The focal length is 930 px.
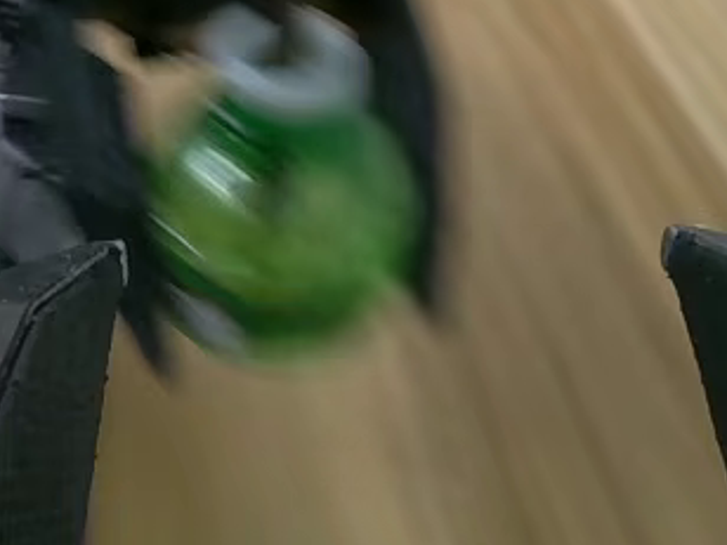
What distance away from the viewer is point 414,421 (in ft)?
0.919

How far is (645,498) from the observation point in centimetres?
26.8

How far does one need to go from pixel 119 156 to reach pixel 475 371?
167 millimetres

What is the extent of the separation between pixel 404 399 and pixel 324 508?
1.60 inches

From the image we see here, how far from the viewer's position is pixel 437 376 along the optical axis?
0.945 ft

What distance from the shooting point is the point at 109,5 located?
170 millimetres

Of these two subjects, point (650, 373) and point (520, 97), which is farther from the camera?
point (520, 97)

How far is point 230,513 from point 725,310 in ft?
0.644

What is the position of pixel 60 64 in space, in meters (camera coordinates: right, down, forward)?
(-0.053, -0.036, 0.155)

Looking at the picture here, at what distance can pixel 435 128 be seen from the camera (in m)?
0.168

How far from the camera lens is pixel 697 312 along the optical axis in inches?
3.98

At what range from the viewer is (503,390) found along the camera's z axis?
0.938 ft

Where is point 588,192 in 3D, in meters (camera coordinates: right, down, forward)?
(0.080, -0.029, 0.328)

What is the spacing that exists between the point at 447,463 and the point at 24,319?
21.0cm

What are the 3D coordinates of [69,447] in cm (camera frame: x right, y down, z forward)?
(-2.7, 1.6, 8.4)

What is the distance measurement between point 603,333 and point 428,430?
6.5 cm

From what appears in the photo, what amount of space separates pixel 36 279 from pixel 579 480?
8.44 inches

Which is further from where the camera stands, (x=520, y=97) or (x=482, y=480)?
(x=520, y=97)

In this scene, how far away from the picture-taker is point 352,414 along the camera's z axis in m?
0.281

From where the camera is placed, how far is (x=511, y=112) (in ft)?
1.147
